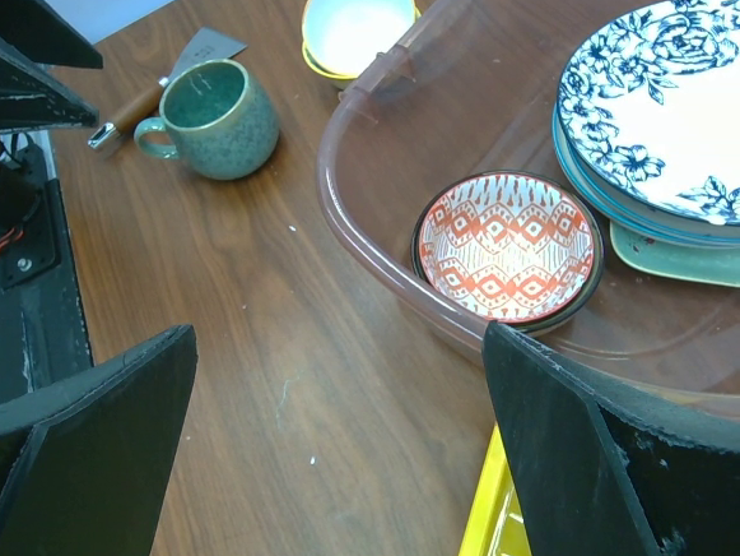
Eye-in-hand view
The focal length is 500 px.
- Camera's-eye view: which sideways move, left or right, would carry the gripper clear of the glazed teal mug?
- right
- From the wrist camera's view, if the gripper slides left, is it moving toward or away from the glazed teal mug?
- toward
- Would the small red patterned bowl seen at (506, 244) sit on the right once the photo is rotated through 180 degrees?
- no
